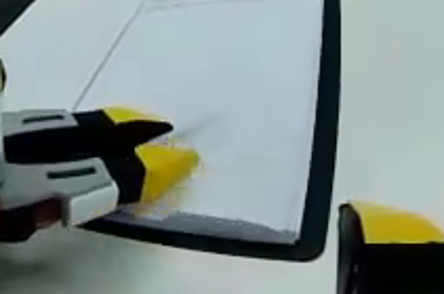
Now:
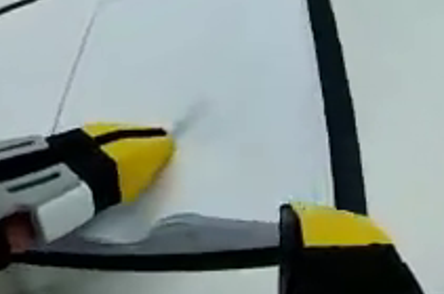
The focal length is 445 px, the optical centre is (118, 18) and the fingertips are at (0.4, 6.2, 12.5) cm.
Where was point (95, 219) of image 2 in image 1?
[115, 212]
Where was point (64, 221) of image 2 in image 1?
[89, 211]
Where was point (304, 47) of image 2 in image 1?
[308, 94]
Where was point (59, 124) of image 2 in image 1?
[83, 102]
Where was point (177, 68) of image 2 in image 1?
[198, 81]
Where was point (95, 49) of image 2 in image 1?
[127, 49]
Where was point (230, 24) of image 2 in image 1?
[251, 56]
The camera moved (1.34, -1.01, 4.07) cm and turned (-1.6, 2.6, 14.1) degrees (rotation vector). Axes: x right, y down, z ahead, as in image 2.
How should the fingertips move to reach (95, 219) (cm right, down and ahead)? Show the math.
In image 1: (115, 212)
Lens distortion: too large to triangulate
Depth ≈ 23.1 cm
Right of the camera ≈ -1.3 cm
Down from the camera ≈ 11.2 cm
Offset = (right, down, depth) - fingertips = (-1.3, 11.2, 23.1) - (0.4, 6.2, 12.5) = (-1.7, 5.0, 10.6) cm
Between the fingers? no
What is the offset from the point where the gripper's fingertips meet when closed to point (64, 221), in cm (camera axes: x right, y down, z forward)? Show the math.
In image 1: (89, 211)
Lens distortion: too large to triangulate
Depth ≈ 18.6 cm
Right of the camera ≈ -2.5 cm
Down from the camera ≈ 9.2 cm
Offset = (right, down, depth) - fingertips = (-2.5, 9.2, 18.6) - (0.4, 6.2, 12.5) = (-2.9, 3.0, 6.1) cm
Between the fingers? no
